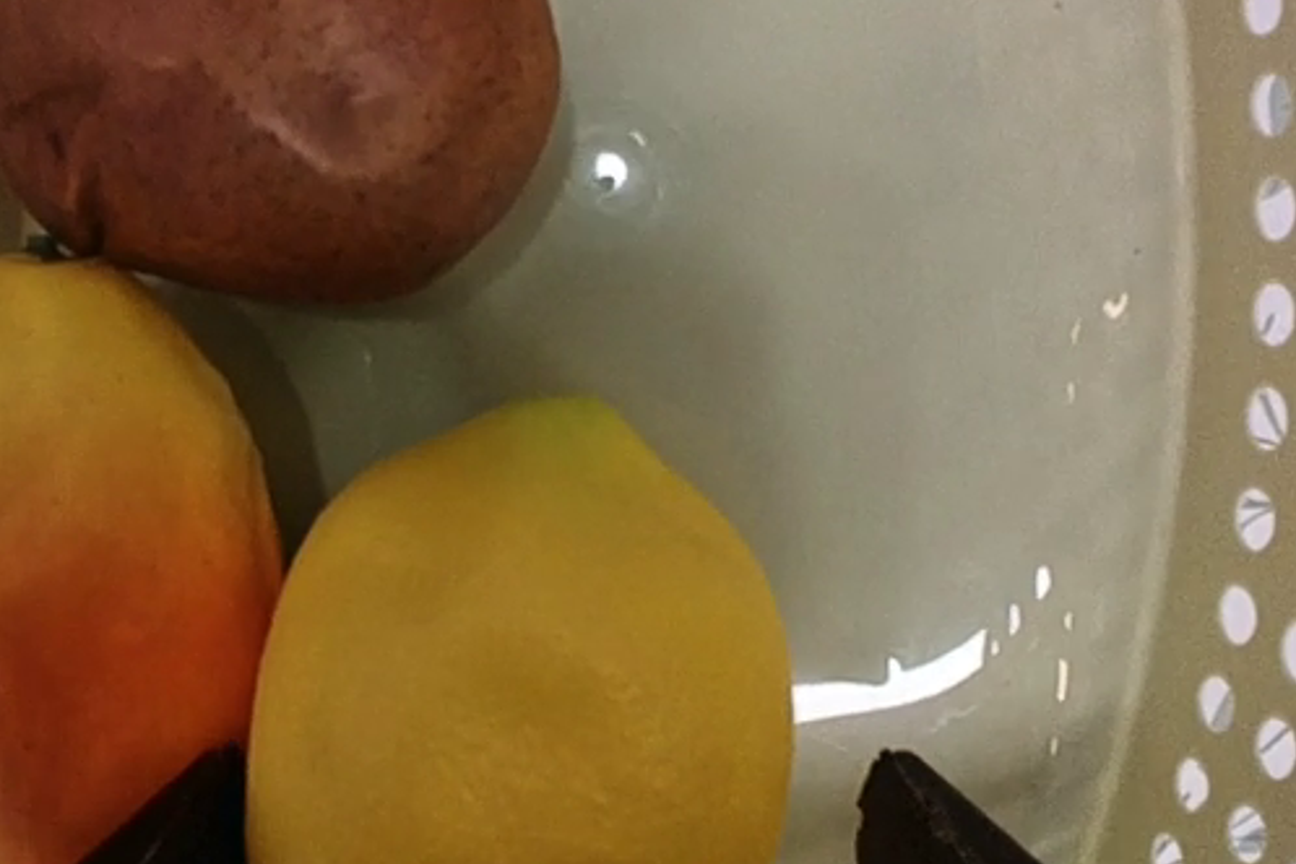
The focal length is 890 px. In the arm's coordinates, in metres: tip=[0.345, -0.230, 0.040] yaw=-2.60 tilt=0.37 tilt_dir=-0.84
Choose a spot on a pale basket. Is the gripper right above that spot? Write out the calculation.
Pale basket: at (1266, 394)
Where the gripper would land: (557, 804)
Offset right in the picture ≈ 0.100 m
Offset up in the picture ≈ 0.046 m
Picture right, in the arm's axes = (cos(yaw), sin(yaw)) = (cos(-2.60), sin(-2.60)) = (-0.857, -0.516)
Picture up, in the arm's axes = (-sin(yaw), cos(yaw)) = (0.516, -0.857)
Move = offset right * picture right + offset up * picture up = 0.100 * (-0.857, -0.516) + 0.046 * (0.516, -0.857) = (-0.062, -0.091) m
New position = tip + move = (0.345, -0.230) + (-0.062, -0.091) = (0.283, -0.321) m
Length of the move = sqrt((-0.062)^2 + (-0.091)^2) = 0.110 m
Lined up (within 0.02 m)? 0.110 >= 0.02, so no
